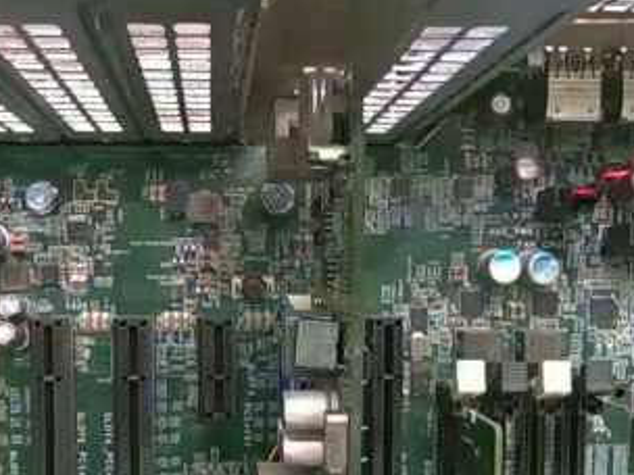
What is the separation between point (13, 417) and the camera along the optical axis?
19.4 cm

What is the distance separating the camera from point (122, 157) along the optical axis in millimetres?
203

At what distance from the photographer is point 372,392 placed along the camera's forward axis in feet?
0.660

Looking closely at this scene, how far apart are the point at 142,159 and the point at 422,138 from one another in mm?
69

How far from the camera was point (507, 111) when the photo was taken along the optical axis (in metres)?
0.209

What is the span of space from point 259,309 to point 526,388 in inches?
2.61

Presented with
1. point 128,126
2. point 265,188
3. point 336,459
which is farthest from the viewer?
point 265,188

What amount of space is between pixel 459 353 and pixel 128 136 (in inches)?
3.81

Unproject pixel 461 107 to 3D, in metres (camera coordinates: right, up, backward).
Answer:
(0.036, 0.032, -0.212)

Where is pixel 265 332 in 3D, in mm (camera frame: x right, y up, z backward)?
(-13, -24, -204)

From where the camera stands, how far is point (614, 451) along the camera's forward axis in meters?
0.213

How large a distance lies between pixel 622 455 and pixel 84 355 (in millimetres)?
140

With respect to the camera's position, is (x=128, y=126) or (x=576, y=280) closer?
(x=128, y=126)

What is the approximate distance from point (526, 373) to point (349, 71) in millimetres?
103

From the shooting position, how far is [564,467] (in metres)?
0.207

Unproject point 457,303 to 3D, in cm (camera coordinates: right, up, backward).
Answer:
(3.5, -1.7, -21.1)

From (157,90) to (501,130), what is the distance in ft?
0.316

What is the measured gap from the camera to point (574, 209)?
0.199 meters

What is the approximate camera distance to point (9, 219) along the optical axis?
0.650 ft

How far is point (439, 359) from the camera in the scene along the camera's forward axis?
20.9cm

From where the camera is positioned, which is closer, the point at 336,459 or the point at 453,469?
the point at 336,459

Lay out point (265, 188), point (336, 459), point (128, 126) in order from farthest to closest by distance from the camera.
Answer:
point (265, 188) → point (128, 126) → point (336, 459)
